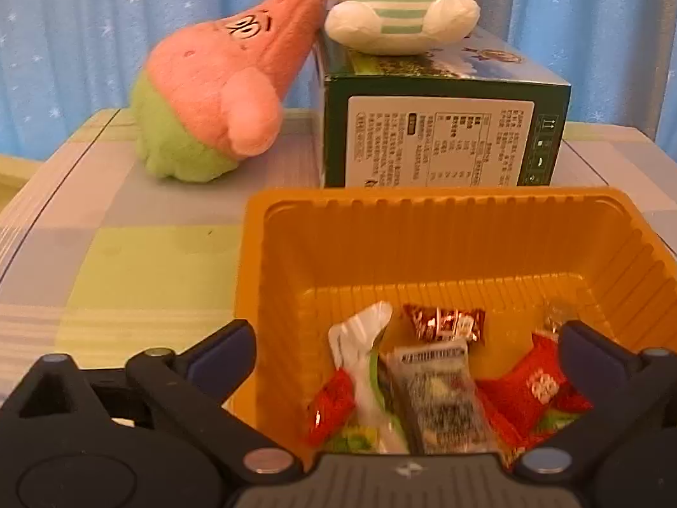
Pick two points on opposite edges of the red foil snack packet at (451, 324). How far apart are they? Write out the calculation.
Real size ≈ 4.5 cm
Endpoints: (412, 322), (483, 327)
Size in pixels = sqrt((483 - 412)^2 + (327 - 322)^2) = 71 px
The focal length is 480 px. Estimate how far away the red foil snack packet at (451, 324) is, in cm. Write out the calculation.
Depth = focal length * real size / size in pixels = 480 * 4.5 / 71 = 30.4 cm
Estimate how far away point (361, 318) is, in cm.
27.2
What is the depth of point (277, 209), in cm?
28.8
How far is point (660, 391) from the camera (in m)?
0.075
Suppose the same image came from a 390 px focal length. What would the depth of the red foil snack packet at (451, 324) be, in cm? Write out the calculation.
Depth = focal length * real size / size in pixels = 390 * 4.5 / 71 = 24.7 cm
